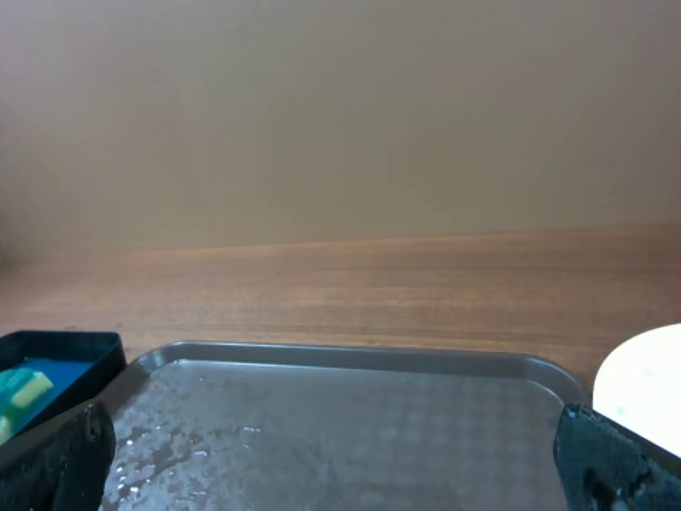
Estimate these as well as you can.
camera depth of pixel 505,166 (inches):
22.2
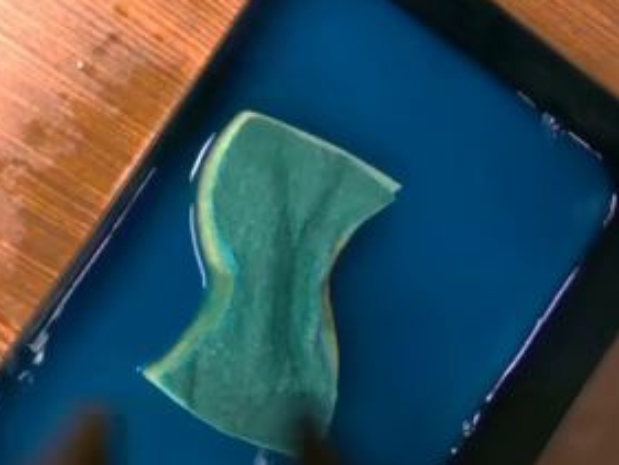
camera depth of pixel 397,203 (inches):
11.9
